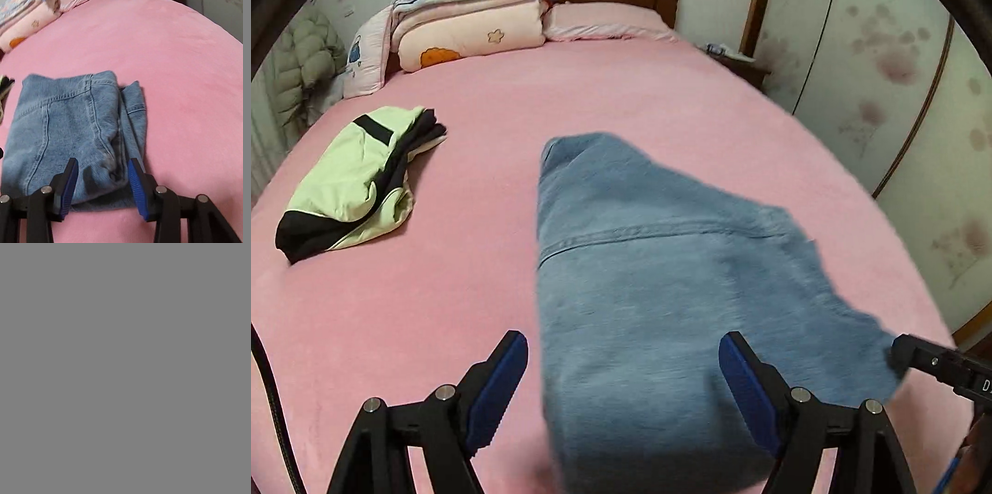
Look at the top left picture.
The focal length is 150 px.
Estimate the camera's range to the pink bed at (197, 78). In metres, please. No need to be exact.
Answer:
About 0.26 m from the camera.
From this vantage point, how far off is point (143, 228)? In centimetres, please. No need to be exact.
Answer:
Around 16 cm.
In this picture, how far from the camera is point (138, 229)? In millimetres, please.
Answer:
About 157 mm.
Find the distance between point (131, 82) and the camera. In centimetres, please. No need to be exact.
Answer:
Estimated at 30 cm.
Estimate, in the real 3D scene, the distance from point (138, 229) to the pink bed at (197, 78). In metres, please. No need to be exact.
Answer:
Roughly 0.28 m in a straight line.
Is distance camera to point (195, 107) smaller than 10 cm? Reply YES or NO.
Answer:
NO.
